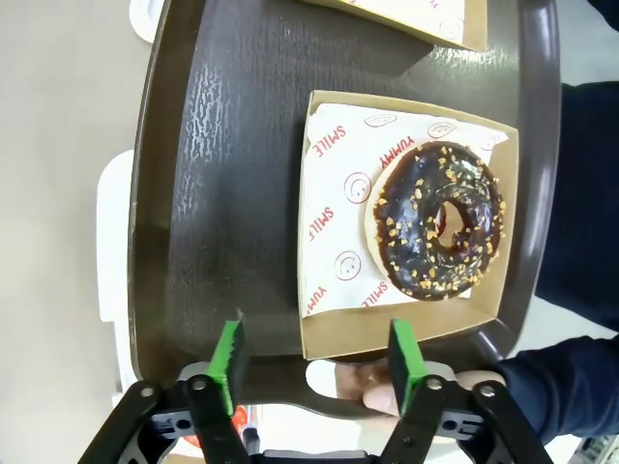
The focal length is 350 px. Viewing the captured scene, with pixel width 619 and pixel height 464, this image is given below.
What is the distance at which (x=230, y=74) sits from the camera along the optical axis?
0.489ft

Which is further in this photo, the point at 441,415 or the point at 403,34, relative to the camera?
the point at 403,34

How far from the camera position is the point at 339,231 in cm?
16.3

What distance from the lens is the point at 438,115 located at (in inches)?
6.14

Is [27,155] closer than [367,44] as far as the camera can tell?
No

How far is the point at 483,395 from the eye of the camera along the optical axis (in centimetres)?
8.9

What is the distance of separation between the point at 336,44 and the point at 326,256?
106 millimetres

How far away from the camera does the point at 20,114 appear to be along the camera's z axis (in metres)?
0.269

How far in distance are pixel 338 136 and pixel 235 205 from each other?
0.196 feet

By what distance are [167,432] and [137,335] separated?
6.8 cm

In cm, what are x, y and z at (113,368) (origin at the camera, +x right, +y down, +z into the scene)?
(-24.0, 15.7, 36.0)

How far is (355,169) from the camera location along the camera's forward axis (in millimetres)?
154

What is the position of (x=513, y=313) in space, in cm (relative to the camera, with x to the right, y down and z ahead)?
(14.9, 5.4, 22.3)

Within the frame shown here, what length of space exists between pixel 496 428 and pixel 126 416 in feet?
0.336

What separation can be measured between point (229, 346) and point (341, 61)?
5.56 inches

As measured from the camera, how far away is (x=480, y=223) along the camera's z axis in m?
0.164

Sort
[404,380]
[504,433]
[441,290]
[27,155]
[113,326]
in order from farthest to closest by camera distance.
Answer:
[113,326] → [27,155] → [441,290] → [404,380] → [504,433]

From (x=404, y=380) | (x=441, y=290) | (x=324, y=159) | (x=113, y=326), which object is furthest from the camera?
(x=113, y=326)

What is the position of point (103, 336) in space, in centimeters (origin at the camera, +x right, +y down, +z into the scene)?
(-24.3, 11.4, 35.0)

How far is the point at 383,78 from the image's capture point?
0.169 metres

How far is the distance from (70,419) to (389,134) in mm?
508

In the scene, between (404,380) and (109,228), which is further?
(109,228)

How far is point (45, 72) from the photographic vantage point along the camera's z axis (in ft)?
0.882
